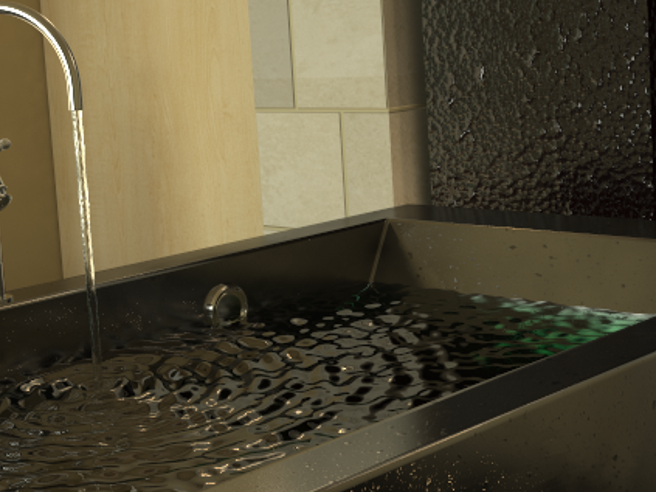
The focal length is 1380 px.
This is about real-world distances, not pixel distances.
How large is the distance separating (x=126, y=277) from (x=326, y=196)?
1227mm

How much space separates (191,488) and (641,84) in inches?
61.8

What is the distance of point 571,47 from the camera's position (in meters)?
2.89

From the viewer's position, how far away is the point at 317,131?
11.2 ft

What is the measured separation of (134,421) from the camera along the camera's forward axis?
184cm

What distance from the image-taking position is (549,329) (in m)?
2.21

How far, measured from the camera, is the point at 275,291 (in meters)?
2.51

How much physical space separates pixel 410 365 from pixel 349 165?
1367 mm

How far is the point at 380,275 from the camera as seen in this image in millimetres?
2686

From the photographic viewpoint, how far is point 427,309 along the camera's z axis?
7.94 feet

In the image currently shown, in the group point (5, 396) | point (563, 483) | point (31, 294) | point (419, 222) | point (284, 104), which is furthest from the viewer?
point (284, 104)

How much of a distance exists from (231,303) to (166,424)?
2.05 ft

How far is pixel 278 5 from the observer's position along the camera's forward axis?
344cm

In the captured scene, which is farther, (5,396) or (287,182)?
(287,182)

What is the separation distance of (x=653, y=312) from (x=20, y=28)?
2.98 metres

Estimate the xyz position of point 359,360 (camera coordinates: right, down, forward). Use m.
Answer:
(0.05, 0.17, 2.09)

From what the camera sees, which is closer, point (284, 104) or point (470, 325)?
point (470, 325)

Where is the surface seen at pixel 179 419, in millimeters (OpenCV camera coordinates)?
(-197, 229, 1825)

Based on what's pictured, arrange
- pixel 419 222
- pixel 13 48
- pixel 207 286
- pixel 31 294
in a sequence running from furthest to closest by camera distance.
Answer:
1. pixel 13 48
2. pixel 419 222
3. pixel 207 286
4. pixel 31 294

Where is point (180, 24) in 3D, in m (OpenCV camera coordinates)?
(-0.45, -0.68, 4.21)

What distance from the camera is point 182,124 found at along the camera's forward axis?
14.0 feet

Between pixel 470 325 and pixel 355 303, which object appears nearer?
pixel 470 325

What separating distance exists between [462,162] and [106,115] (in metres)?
1.76
